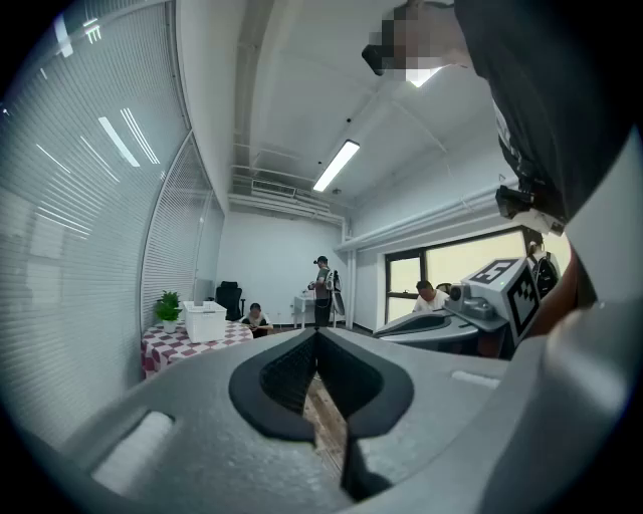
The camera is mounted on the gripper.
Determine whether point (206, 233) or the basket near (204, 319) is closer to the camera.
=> basket near (204, 319)
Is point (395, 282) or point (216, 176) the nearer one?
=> point (216, 176)
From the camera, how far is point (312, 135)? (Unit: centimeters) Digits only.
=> 216
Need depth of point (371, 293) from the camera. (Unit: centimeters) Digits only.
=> 325
